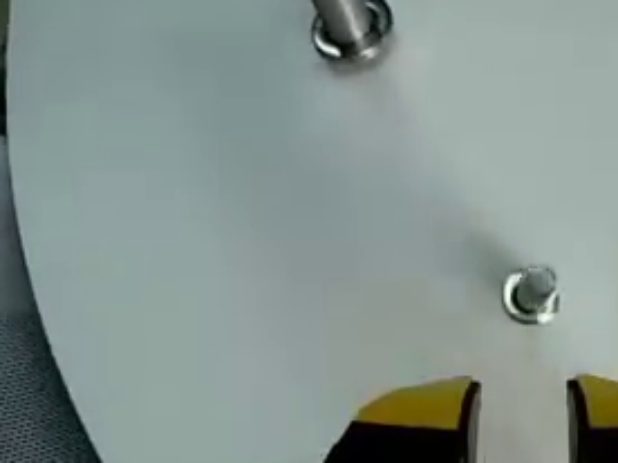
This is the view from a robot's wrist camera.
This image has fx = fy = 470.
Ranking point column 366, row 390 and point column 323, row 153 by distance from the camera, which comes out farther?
point column 323, row 153
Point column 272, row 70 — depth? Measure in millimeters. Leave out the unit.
221
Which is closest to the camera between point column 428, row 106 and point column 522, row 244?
point column 522, row 244
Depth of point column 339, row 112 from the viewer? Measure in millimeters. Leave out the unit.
202
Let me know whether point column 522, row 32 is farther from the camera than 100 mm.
yes
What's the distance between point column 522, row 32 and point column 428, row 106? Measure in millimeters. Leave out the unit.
55
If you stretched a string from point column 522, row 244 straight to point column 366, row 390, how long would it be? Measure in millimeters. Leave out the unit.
82
